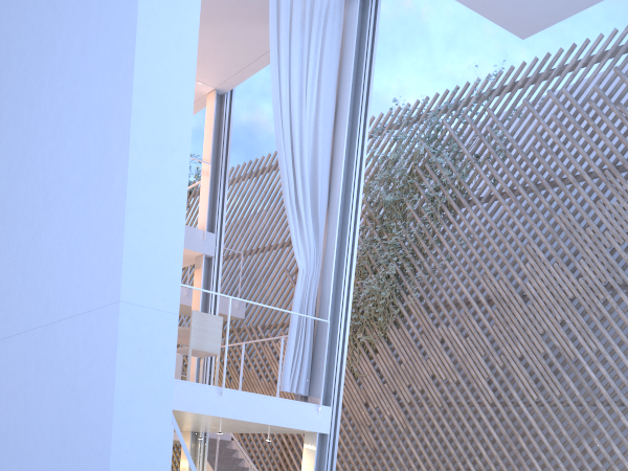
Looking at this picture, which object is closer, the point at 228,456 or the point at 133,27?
the point at 133,27

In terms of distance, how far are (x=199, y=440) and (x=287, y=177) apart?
232cm

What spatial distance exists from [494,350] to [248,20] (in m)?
2.67

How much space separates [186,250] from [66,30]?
141 inches

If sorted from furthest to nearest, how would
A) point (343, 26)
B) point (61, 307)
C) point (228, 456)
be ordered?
point (228, 456)
point (343, 26)
point (61, 307)

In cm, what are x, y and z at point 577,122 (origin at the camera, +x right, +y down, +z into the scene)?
(184, -74, 676)

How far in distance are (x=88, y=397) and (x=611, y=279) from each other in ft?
13.7

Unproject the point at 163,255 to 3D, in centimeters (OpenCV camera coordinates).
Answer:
(-47, 7, 296)

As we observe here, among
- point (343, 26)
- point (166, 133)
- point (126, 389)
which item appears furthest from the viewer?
point (343, 26)

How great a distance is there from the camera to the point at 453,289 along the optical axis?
7259 millimetres

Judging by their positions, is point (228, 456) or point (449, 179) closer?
point (449, 179)

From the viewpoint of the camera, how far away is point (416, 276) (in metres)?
7.46

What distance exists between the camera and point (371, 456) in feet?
24.9

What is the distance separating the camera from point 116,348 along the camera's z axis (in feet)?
9.24

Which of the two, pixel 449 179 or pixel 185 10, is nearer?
pixel 185 10

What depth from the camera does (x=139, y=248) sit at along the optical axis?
2.92 m

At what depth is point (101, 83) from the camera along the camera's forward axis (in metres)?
3.29

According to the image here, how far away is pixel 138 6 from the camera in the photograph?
3071 mm

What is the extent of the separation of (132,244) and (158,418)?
52 centimetres

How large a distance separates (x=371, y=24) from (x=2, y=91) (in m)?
2.34

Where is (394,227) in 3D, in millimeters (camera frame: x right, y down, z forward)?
(680, -64, 8033)

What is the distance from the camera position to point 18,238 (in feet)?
13.1

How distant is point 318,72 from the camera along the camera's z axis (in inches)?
233
